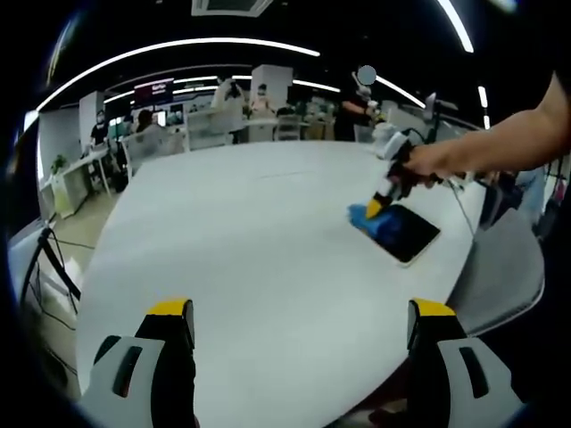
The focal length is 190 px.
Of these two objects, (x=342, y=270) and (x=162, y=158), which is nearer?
(x=342, y=270)

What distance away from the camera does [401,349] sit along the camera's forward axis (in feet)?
0.553

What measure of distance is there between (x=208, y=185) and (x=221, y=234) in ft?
0.904

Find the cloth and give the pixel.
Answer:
(363, 215)

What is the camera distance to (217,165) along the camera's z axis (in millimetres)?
728

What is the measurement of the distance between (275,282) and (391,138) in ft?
1.101

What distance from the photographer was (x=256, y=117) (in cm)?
329.9

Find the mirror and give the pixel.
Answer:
[406, 231]

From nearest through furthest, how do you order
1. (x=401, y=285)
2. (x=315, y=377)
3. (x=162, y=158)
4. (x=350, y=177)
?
(x=315, y=377) < (x=401, y=285) < (x=350, y=177) < (x=162, y=158)

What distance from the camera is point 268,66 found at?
11.468 ft

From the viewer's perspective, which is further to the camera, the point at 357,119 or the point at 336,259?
the point at 357,119

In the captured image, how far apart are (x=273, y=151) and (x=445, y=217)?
2.852ft

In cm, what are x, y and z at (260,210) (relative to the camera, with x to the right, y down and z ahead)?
(-8.1, -1.5, 43.3)

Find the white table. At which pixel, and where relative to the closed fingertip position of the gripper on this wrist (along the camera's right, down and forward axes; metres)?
(250, 232), offset (-0.085, -0.022, 0.238)

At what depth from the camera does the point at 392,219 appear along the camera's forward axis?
36.8 cm

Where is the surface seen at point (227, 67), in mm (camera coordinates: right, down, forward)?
(-1734, -3872, 3502)

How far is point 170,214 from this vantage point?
393 mm

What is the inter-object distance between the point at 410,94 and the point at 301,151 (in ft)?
18.162

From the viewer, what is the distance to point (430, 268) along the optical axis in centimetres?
29.0

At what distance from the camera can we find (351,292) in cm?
25.4
